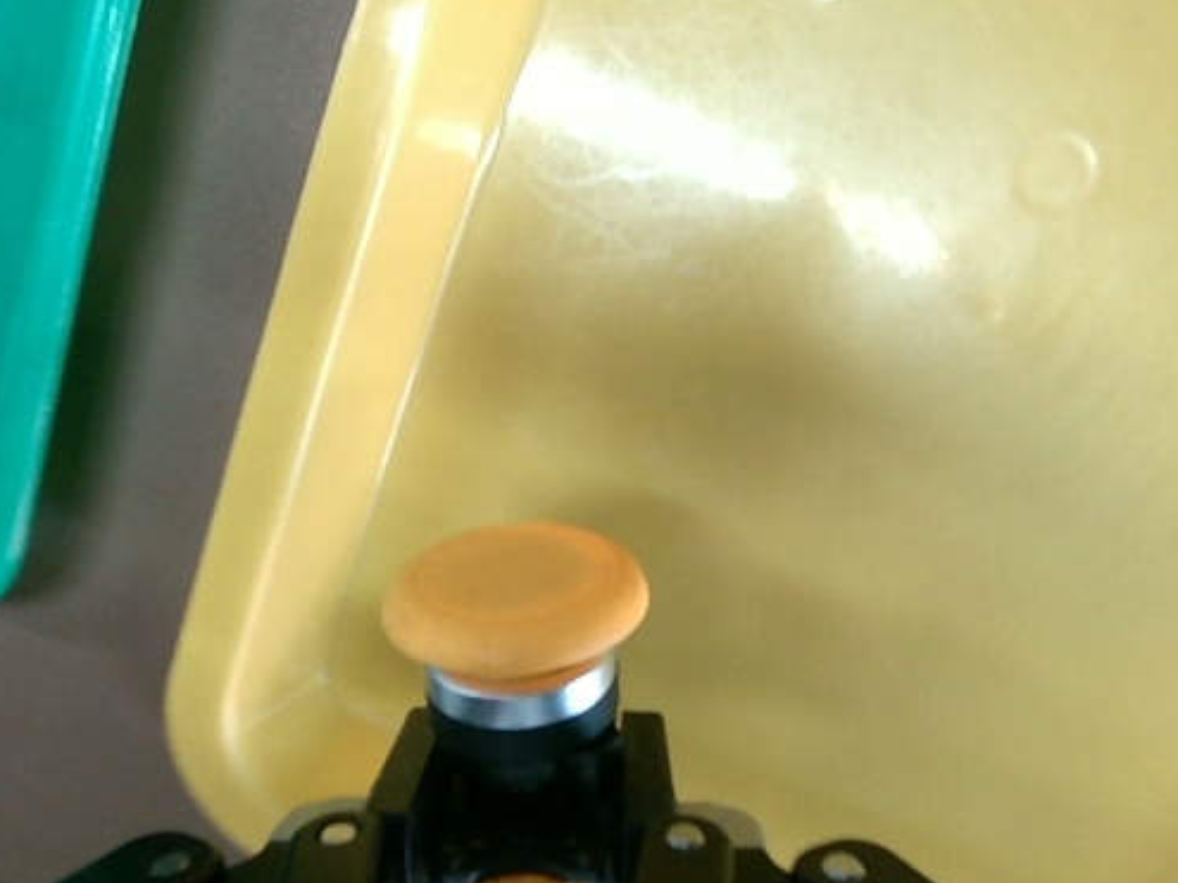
how wide would u say the orange-yellow button is

4.0 cm.

